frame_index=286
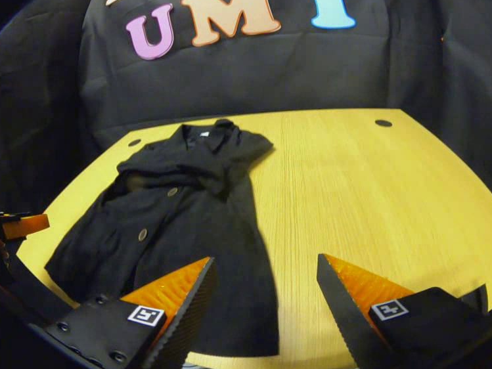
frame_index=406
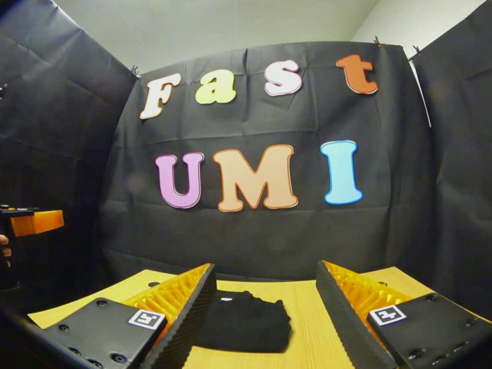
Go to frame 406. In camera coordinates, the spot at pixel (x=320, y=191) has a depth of 84.2 cm.
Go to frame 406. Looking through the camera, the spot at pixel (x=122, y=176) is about 111.4 cm away.
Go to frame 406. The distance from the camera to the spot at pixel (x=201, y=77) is 108.4 cm.
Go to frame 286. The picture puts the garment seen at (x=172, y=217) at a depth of 31.0 cm.
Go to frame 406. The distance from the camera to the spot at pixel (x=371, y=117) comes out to 81.9 cm.
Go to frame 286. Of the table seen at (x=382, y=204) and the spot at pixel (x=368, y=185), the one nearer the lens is the table seen at (x=382, y=204).
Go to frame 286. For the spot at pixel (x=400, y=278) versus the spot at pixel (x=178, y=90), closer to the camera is the spot at pixel (x=400, y=278).
